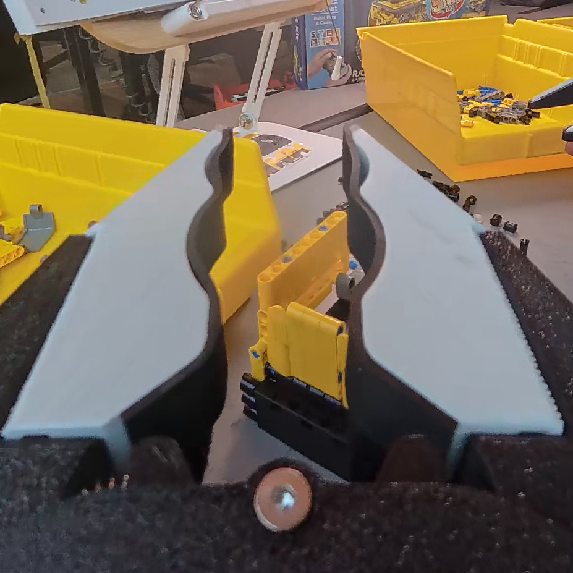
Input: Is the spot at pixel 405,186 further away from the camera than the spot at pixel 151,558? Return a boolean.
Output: true
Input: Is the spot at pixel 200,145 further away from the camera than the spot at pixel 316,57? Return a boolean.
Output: false
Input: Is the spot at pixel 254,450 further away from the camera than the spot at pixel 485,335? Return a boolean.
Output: true
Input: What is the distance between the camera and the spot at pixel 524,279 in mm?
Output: 86
